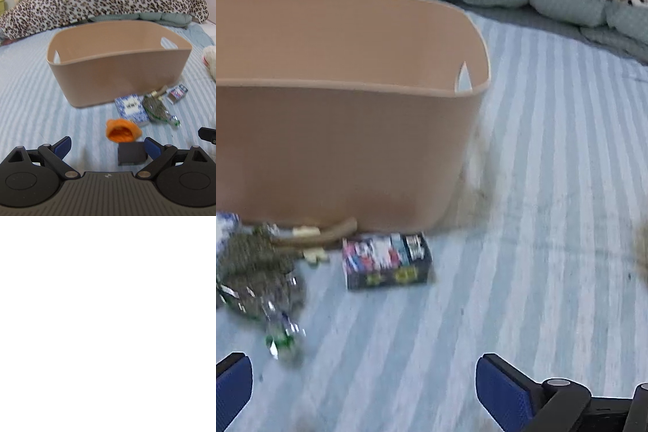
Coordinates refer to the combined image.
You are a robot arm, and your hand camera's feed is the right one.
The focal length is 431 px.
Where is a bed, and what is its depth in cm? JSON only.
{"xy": [574, 214], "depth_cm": 31.8}
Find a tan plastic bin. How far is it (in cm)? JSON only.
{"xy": [269, 146], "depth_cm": 23.1}
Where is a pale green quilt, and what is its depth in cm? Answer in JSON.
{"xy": [620, 13], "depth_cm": 54.5}
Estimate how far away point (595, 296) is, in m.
0.270
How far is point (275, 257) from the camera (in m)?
0.247
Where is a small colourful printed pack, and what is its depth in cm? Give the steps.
Pixel: (387, 260)
Opposite edges: (344, 264), (431, 256)
Apparent size = sqrt((431 - 344)^2 + (264 - 256)^2) = 87 px
True size: about 5.2 cm
Depth = focal length * true size / apparent size = 431 * 5.2 / 87 = 25.8 cm
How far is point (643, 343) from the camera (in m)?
0.248
